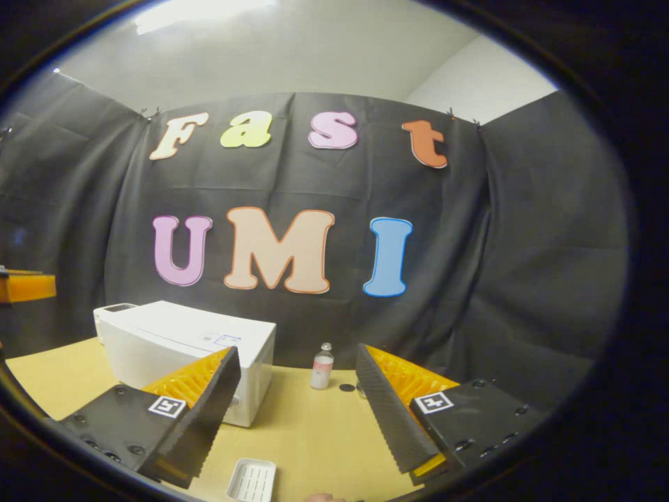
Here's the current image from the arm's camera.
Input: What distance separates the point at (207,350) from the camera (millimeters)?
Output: approx. 359 millimeters
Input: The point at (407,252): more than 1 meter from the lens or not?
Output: nope
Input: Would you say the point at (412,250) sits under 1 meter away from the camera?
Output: yep
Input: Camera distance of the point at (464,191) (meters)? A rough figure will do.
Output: approx. 0.79 meters
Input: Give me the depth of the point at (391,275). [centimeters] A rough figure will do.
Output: approx. 79 centimeters
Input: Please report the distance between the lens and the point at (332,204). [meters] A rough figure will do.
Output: approx. 0.77 meters
